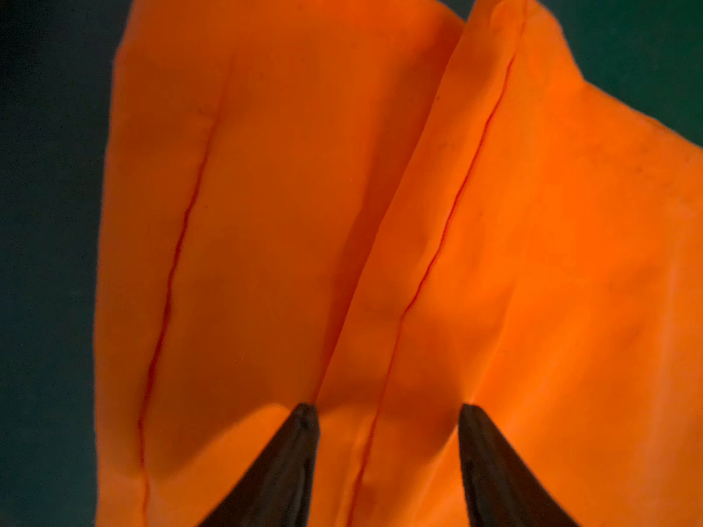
How close are the fingertips to the cloth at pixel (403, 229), distance-wise?
=> Roughly 0.060 m.
